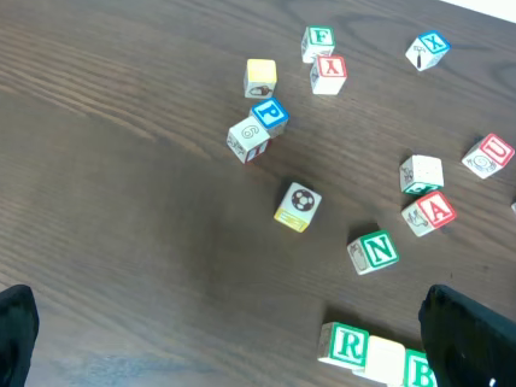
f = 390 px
**Question:** Suppose the right side of the image were blacked out. Would the plain-sided block at (420, 169) be hidden?
**Answer:** Yes.

**Question:** Someone behind the camera is looking at the plain-sided block at (420, 169). Which way should they turn their head to see the pale block at (248, 138), right or left?
**Answer:** Left.

